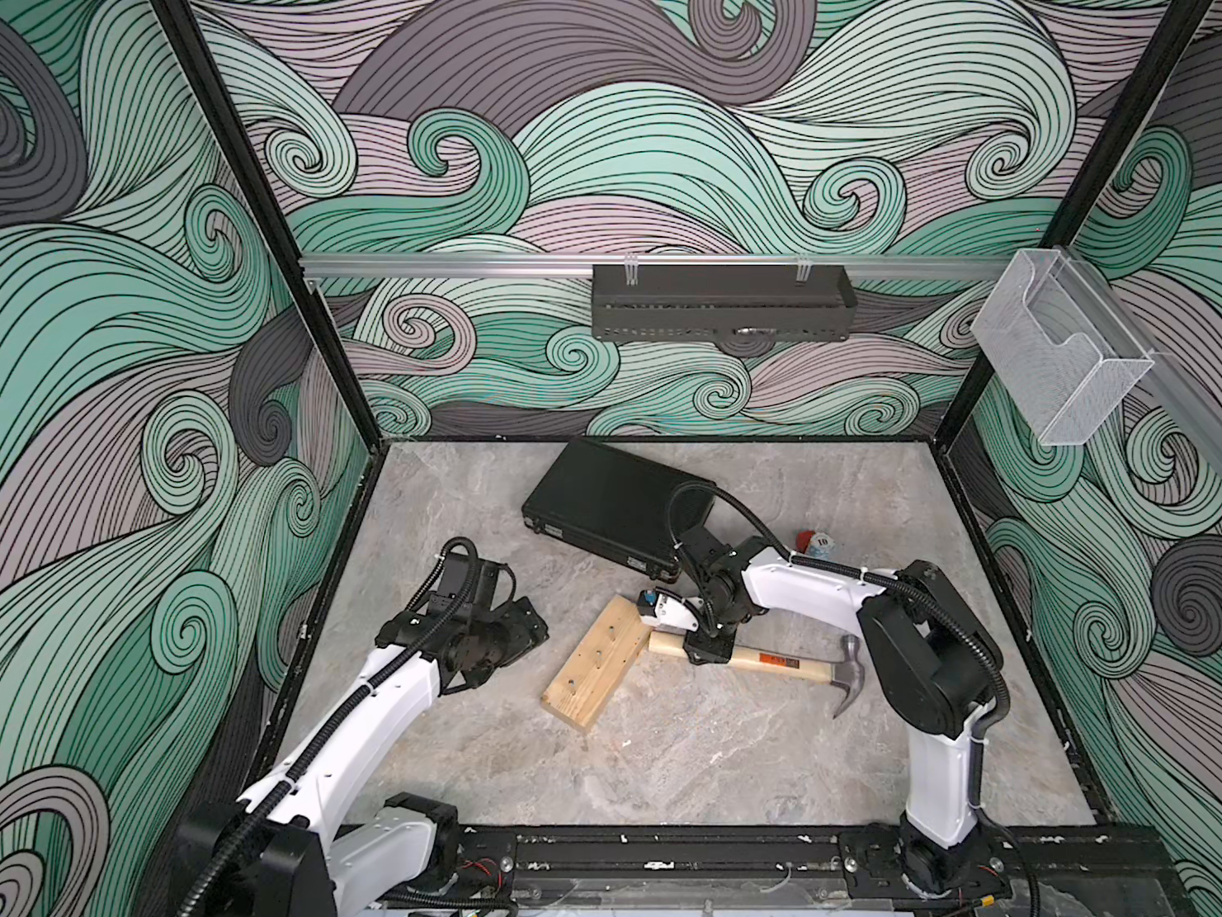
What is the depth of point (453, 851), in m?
0.680
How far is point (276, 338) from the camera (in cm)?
95.3
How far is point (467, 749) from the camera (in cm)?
84.3
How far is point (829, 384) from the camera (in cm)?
118.9
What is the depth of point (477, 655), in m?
0.683
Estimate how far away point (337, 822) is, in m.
0.451
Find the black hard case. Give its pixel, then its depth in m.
(603, 498), 1.296 m
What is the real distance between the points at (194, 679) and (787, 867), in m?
0.794
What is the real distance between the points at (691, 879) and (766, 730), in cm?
21.8
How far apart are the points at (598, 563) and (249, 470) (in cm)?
55.3
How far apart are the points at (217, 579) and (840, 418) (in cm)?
111.9
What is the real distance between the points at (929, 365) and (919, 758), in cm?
80.8
